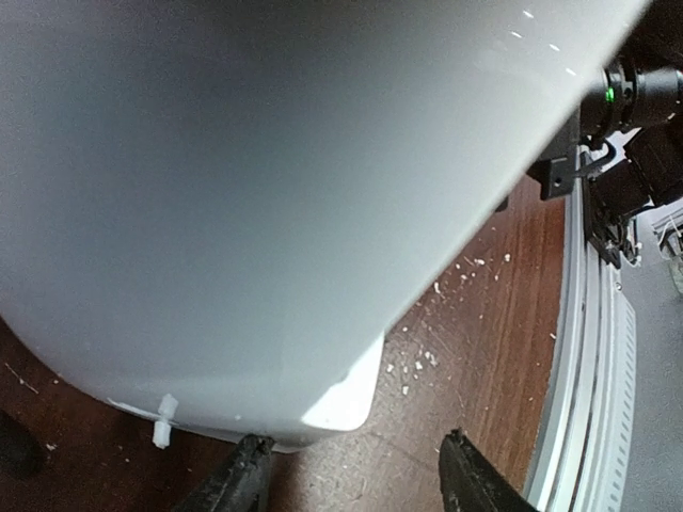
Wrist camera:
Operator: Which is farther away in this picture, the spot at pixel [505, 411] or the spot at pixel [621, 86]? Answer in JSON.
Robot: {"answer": "spot at pixel [505, 411]"}
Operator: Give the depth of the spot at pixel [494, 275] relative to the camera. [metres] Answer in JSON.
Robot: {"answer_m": 0.224}
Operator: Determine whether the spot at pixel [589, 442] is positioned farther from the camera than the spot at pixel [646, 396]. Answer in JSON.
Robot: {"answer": false}
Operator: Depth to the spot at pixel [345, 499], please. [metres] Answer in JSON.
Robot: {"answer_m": 0.129}
